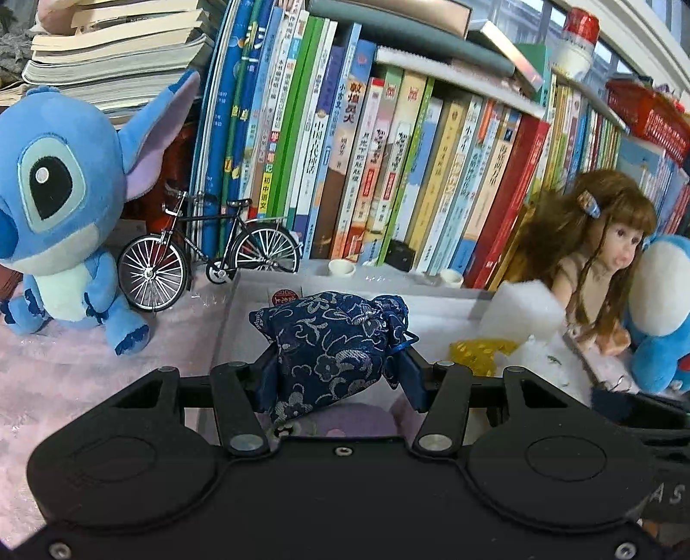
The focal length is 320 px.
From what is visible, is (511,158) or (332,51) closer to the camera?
(332,51)

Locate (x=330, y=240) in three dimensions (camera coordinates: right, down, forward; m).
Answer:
(-0.014, -0.035, 0.366)

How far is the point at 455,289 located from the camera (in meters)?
0.28

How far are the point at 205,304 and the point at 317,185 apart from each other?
0.16 metres

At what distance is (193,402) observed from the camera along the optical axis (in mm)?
85

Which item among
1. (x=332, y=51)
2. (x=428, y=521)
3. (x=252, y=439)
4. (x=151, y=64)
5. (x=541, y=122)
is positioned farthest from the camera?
(x=541, y=122)

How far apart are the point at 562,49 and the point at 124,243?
0.67m

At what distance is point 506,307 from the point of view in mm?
238

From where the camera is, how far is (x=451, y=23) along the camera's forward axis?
234 millimetres

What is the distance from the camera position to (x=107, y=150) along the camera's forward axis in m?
0.15

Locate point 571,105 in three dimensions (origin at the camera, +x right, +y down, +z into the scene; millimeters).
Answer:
(313, -228, 315)

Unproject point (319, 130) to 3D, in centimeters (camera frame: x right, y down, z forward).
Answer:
(-2.2, -13.4, 28.5)

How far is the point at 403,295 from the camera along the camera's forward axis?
0.872 ft

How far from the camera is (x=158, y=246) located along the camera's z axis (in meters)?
0.25

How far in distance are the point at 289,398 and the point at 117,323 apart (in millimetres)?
162

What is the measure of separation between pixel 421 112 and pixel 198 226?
0.820 ft

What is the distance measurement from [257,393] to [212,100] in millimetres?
247

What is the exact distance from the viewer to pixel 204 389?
8.6 cm

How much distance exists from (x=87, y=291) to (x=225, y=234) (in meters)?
0.15

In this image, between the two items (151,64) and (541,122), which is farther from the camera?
(541,122)

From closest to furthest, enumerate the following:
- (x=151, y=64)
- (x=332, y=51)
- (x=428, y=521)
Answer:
(x=428, y=521) → (x=151, y=64) → (x=332, y=51)

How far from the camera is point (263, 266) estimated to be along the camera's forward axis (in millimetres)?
300

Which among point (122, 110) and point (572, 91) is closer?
point (122, 110)
